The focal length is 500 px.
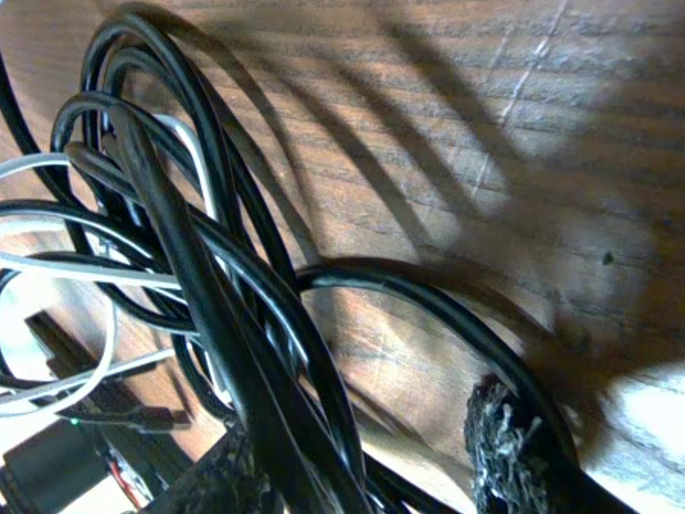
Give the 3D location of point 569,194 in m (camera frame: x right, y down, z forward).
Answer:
(0.029, -0.008, 0.061)

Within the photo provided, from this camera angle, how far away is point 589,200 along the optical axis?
0.194 feet

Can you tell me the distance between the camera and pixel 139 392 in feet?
1.163

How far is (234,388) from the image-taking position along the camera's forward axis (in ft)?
0.239

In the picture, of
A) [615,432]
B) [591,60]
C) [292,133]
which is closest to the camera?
[591,60]

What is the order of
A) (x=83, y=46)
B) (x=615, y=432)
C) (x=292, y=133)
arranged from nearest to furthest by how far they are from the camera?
(x=615, y=432) < (x=292, y=133) < (x=83, y=46)

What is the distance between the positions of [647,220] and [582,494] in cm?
3.4

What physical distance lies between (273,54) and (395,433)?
0.091 meters

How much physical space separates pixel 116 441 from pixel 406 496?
0.309 m

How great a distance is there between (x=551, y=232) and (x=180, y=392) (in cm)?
25.5

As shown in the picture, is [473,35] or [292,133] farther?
[292,133]

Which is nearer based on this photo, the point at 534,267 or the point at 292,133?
the point at 534,267

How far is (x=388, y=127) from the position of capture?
0.078 metres

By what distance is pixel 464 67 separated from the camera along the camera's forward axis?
64mm

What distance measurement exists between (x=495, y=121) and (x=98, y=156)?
91mm

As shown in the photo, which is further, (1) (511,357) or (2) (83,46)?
(2) (83,46)

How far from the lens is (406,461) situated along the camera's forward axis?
0.124m

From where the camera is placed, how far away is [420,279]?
89mm

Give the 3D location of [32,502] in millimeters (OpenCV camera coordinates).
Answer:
(-227, 181, 376)

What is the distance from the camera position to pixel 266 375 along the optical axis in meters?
0.075

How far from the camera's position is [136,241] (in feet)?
0.436

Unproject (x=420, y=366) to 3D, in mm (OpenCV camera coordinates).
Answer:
(16, 23, 102)

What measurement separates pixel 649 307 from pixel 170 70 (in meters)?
0.101
